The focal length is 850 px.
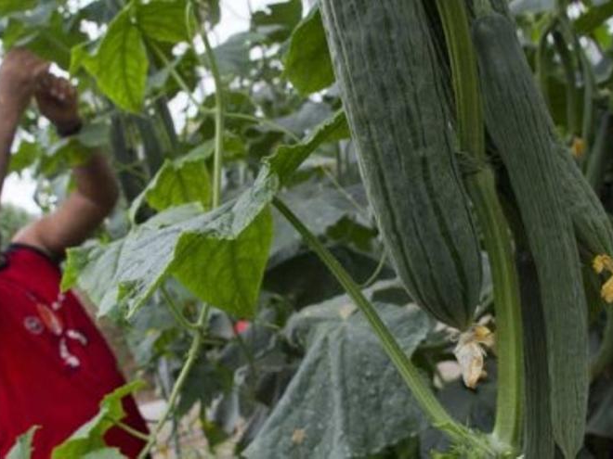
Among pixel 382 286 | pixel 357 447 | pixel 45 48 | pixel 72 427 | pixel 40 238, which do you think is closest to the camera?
pixel 357 447

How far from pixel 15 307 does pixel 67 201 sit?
35cm

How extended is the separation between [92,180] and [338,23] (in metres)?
1.70

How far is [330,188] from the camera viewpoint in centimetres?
141

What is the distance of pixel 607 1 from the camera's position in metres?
1.17

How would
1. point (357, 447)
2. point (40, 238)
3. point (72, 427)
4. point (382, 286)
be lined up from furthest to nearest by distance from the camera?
point (40, 238)
point (72, 427)
point (382, 286)
point (357, 447)

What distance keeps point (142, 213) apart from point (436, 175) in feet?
3.66

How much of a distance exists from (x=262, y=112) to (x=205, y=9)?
1.44 ft

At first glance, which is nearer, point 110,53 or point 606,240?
point 606,240

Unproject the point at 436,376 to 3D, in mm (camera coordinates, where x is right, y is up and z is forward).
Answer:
(227, -257, 1496)

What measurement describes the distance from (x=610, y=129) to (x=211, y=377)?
0.87 metres

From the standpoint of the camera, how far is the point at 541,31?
1134mm

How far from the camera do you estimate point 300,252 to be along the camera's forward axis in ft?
4.64

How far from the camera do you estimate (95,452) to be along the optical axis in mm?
936

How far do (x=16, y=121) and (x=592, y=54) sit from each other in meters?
1.56

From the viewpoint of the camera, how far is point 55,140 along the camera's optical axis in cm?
183

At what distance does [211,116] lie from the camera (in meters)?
1.54

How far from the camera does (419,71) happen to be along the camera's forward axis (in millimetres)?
499

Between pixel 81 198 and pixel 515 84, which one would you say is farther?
pixel 81 198

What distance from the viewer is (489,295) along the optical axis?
42.8 inches

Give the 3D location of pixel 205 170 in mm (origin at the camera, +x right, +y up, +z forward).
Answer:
(-138, 82, 1158)

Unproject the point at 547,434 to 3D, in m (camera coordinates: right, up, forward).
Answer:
(0.15, -0.12, 0.52)
